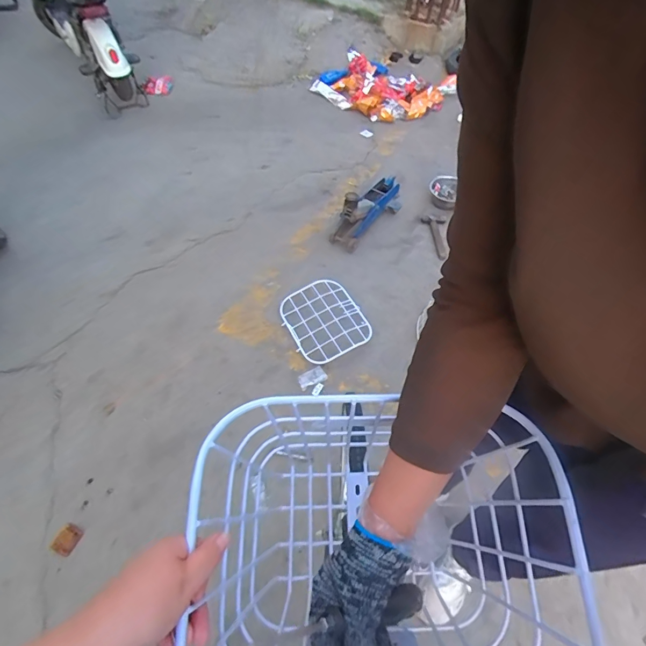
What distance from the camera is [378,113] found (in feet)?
7.29

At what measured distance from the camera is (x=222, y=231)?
179.5 centimetres

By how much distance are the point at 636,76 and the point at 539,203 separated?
0.06 m

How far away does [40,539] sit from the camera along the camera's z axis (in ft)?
3.54

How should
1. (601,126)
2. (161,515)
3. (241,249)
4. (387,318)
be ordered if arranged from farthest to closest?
(241,249) > (387,318) > (161,515) > (601,126)

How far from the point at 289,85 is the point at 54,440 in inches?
92.45

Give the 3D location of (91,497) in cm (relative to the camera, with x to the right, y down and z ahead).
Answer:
(-66.3, 50.2, 115.8)

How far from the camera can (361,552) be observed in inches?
14.54

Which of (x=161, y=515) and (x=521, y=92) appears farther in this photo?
(x=161, y=515)

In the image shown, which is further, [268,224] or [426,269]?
[268,224]

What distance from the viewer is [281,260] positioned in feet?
5.51

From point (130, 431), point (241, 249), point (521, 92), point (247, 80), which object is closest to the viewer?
point (521, 92)

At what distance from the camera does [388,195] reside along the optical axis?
1.77 meters

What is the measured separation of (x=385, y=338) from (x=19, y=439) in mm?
1201

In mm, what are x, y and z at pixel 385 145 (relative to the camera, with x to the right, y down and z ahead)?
(332, -939, 2141)

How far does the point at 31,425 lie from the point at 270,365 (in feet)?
2.45

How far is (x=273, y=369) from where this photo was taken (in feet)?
4.65

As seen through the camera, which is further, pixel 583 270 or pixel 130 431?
pixel 130 431

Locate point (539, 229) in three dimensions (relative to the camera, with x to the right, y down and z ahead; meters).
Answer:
(0.106, -0.046, 0.198)

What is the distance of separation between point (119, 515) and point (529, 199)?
51.14 inches

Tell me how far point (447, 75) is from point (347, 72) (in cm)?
59.9

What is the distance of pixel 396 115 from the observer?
2230 mm

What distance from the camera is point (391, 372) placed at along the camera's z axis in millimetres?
1421
